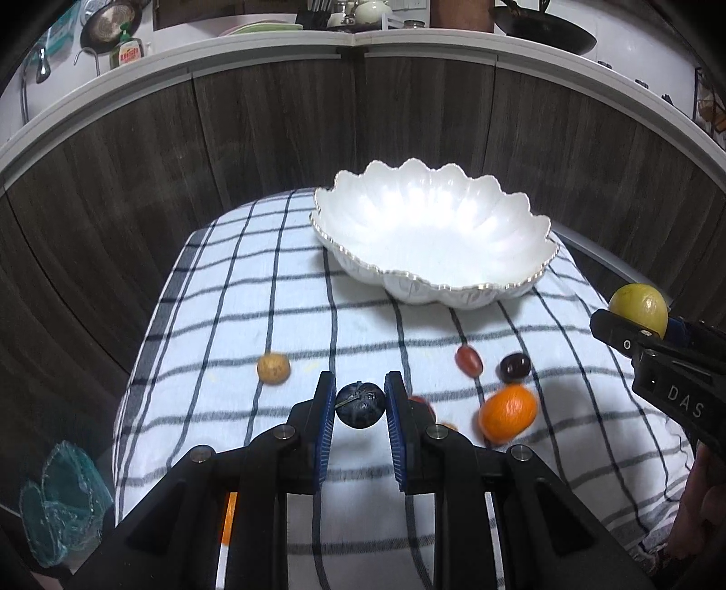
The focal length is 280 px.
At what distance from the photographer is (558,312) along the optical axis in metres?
0.258

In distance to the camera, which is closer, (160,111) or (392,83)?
(160,111)

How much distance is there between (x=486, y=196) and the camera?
1.168 ft

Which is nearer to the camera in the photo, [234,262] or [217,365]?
[217,365]

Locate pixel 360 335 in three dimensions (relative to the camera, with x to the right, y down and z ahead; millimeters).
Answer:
(1, 24, 255)

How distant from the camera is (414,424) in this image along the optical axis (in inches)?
3.20

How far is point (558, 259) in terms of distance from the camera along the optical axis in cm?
32.0

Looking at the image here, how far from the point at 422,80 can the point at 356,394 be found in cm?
69.4

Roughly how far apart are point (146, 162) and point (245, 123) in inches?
8.69

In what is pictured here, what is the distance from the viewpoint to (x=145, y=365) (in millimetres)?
222

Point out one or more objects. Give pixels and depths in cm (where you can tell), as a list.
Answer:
- small dark plum (360, 405): 11.1 cm
- red grape (468, 360): 21.9 cm
- teal mesh bag (59, 499)
- white scalloped bowl (435, 245): 33.7 cm
- small tan fruit (273, 368): 21.0 cm

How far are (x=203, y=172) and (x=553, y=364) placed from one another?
0.636m

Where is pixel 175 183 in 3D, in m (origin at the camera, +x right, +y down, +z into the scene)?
(-0.349, -0.239, 0.408)

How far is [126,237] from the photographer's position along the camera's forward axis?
1.226ft

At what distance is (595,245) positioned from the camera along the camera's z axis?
0.452 meters

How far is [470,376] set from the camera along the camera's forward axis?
0.220 meters

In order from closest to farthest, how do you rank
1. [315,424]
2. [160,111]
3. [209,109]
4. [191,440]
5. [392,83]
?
[315,424] → [191,440] → [160,111] → [209,109] → [392,83]

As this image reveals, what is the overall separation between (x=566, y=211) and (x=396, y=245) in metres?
0.450
